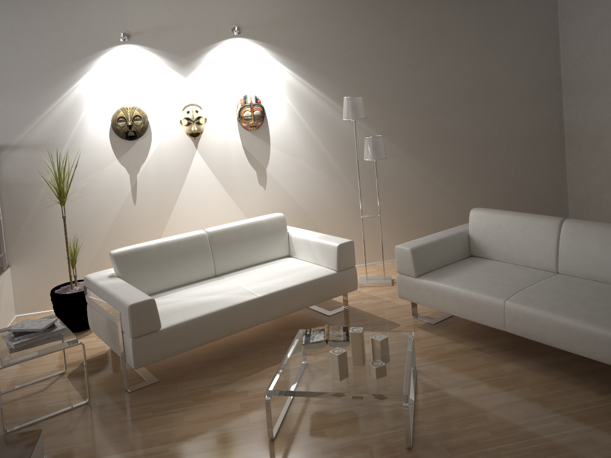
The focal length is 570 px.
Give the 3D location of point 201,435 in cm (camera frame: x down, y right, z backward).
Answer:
(105, -53, -312)

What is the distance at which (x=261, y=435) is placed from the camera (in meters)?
3.08

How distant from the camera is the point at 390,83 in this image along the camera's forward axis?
5.38m

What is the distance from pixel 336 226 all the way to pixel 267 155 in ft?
3.18

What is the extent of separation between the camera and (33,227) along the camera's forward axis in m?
4.97

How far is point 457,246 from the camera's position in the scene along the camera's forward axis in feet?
14.1

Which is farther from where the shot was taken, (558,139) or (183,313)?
(558,139)

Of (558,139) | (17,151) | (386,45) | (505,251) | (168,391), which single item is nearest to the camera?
(168,391)

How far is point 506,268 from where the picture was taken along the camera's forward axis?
401 centimetres

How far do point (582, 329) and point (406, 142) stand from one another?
280 cm

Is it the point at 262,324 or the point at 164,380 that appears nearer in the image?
the point at 164,380

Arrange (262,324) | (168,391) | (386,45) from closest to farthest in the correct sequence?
(168,391) < (262,324) < (386,45)

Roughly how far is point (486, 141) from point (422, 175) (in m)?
0.76

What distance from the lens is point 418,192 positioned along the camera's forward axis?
567 centimetres

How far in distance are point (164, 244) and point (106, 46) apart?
194 cm

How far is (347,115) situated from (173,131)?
1.58 metres

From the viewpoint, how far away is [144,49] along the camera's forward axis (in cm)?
484

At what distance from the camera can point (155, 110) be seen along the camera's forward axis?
196 inches

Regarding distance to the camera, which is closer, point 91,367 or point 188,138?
point 91,367

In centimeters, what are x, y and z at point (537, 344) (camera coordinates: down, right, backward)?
(72, 147, -379)

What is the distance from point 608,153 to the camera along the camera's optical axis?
5.34 metres

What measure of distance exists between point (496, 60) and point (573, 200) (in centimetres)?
170

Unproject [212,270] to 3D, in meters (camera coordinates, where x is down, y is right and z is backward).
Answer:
(0.31, -0.70, -4.37)
